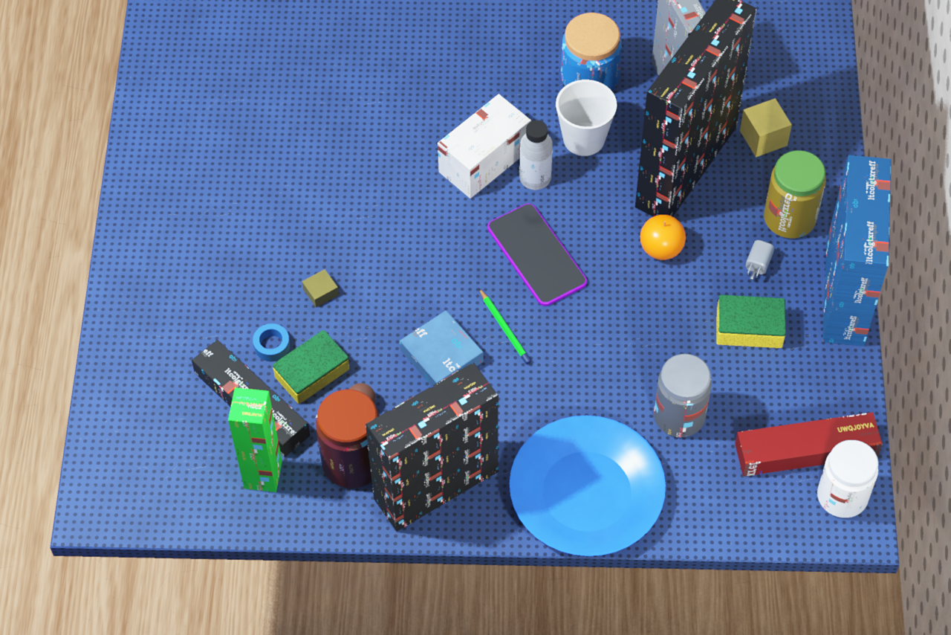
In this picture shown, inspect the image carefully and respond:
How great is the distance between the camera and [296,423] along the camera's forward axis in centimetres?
276.3

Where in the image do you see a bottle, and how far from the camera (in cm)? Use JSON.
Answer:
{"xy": [536, 156], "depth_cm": 292.6}

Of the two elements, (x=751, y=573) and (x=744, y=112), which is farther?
(x=751, y=573)

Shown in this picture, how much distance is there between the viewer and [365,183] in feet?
9.857

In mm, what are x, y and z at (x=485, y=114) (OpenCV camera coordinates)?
(14, -288, 2974)

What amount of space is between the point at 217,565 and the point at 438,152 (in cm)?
95.2

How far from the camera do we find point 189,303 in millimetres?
2903

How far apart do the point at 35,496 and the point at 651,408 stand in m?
1.293

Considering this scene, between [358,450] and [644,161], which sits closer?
[358,450]

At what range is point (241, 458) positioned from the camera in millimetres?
2678

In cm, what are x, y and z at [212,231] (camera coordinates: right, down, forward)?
(-37.4, -12.2, 296.4)

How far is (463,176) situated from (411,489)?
1.714ft

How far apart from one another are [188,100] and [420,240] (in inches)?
16.79

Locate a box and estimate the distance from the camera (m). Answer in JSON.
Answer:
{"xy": [255, 439], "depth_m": 2.627}

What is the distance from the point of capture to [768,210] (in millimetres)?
2928

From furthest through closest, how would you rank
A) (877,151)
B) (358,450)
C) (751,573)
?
(877,151), (751,573), (358,450)

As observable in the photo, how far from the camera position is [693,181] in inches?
117.21

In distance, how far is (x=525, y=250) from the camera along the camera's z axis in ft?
9.624

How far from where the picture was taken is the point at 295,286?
2.916 meters
